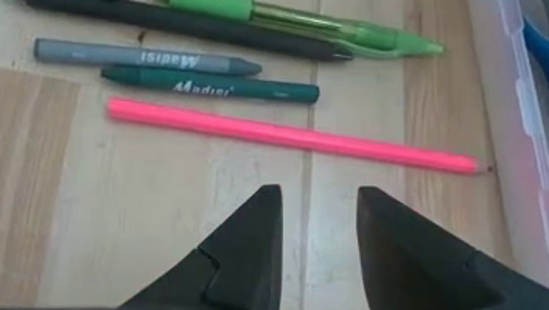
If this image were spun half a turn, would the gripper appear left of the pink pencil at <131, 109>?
yes
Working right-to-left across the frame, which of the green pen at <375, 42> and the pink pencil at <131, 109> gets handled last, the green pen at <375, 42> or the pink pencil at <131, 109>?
the pink pencil
